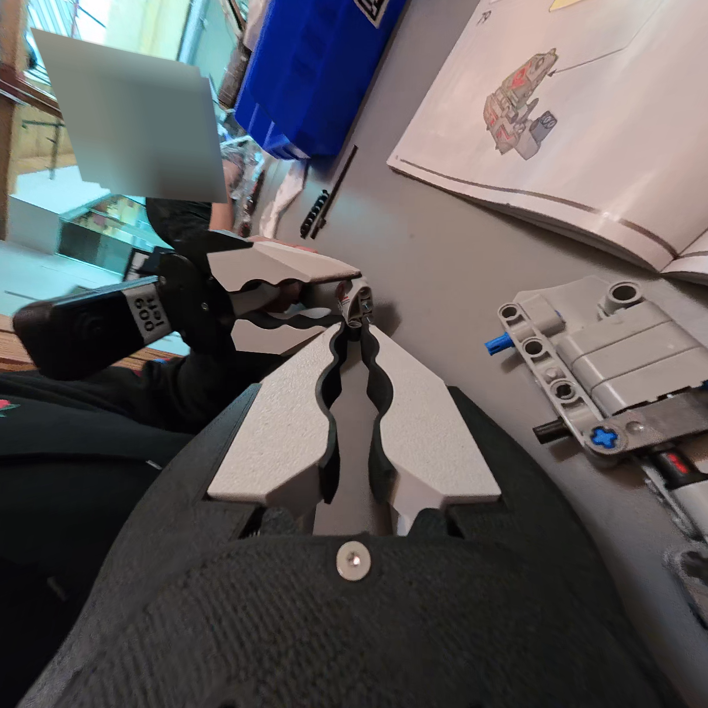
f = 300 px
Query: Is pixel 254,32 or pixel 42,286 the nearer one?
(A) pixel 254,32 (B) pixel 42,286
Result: A
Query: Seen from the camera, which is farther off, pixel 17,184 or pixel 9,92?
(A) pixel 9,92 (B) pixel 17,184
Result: B
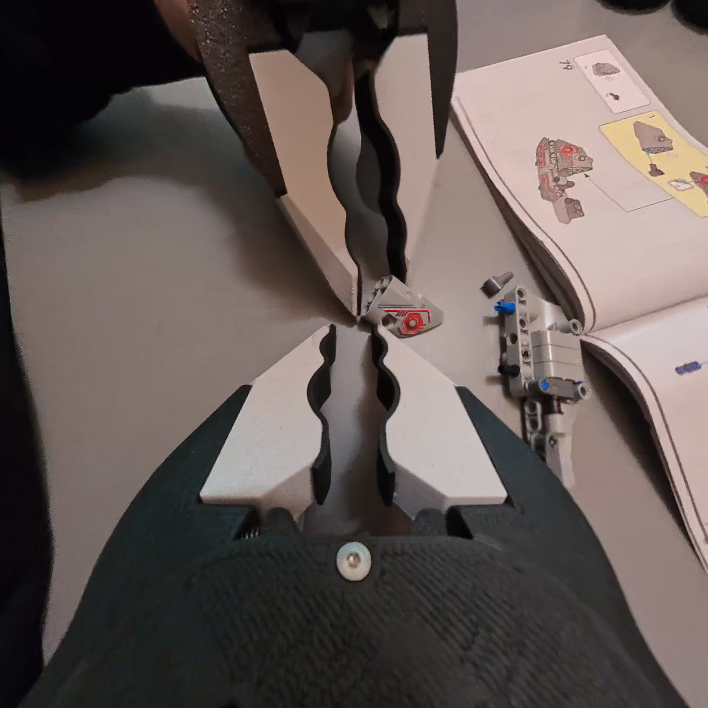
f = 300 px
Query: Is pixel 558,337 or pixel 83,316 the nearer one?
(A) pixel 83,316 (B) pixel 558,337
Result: B
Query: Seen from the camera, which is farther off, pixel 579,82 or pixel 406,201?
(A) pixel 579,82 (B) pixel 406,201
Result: A
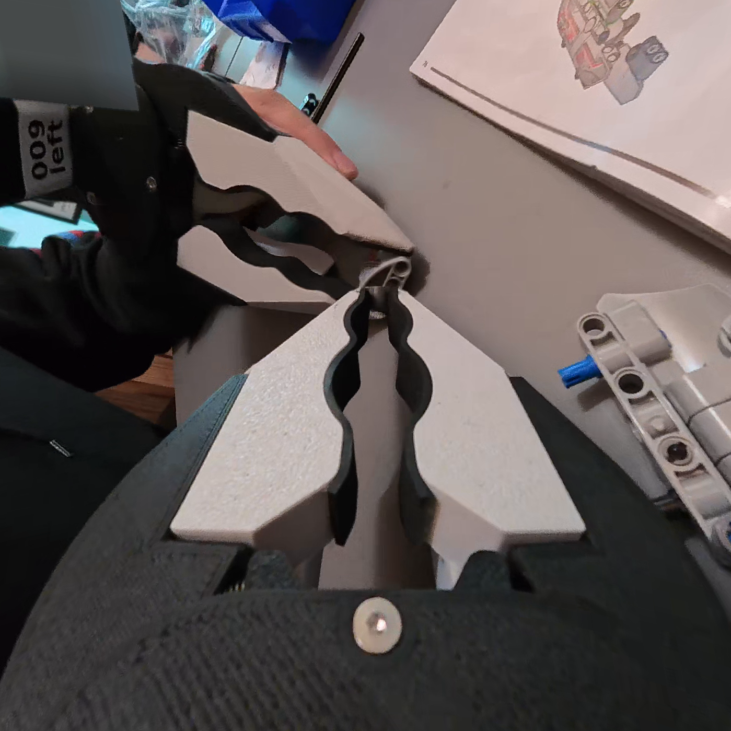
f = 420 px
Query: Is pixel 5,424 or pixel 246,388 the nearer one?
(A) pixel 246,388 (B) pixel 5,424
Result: A
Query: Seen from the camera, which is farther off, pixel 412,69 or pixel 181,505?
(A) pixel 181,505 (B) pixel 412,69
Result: B
